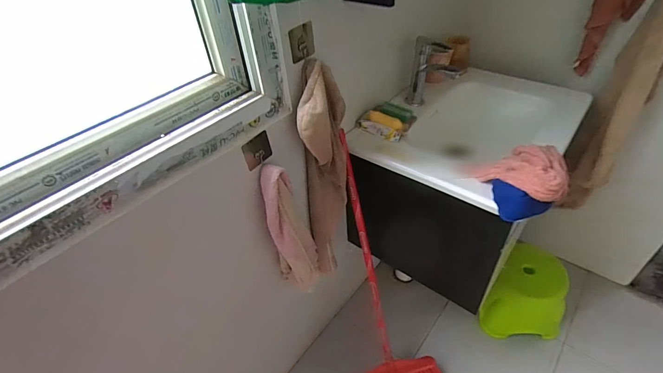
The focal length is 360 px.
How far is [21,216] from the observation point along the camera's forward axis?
47.1 cm

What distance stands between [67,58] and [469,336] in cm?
150.5

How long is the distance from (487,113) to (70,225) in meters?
1.02

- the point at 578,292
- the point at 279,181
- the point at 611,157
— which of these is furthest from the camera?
the point at 578,292

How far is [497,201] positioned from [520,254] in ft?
2.04

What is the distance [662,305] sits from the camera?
121.3 centimetres

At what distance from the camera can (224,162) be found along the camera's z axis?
0.69m

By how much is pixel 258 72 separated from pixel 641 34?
3.065 feet

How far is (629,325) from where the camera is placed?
1189 millimetres

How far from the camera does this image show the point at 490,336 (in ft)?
4.19

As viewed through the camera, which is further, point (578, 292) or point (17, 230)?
point (578, 292)

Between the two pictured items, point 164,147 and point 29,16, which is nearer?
point 164,147

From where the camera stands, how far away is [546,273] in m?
1.21

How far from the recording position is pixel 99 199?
21.06 inches

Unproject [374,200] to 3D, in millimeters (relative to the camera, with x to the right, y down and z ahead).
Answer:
(138, 44, 1152)

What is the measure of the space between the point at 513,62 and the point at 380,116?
1.892 ft

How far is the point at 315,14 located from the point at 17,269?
0.80m

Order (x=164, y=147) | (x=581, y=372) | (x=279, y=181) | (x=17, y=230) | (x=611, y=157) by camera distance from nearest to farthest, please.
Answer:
(x=17, y=230), (x=164, y=147), (x=279, y=181), (x=611, y=157), (x=581, y=372)

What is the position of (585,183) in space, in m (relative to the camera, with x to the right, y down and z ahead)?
(0.807, -0.008, 1.138)

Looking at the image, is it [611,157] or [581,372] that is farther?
[581,372]

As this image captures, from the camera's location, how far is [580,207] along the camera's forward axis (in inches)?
48.01

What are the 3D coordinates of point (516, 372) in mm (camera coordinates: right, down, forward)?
(629, 630, 1213)

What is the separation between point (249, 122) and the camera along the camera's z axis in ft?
2.30
